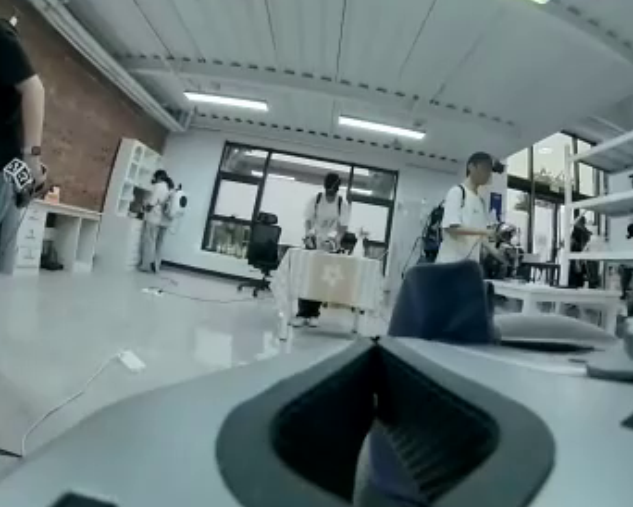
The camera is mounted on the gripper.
Question: Can you tell how far the cloth at x=441, y=304 is from the camera? (Unit: m)
Answer: 0.15

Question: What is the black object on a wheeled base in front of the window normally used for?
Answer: Sitting on at a desk

Question: how far is it the cloth at x=441, y=304 to the spot at x=354, y=189
(Unit: m)
Answer: 5.12

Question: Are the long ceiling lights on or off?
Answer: The ceiling lights are on.

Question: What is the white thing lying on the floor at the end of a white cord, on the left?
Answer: A power strip

Question: Under 7.5 meters from the camera, the spot at x=261, y=247? Answer yes or no.
Answer: yes

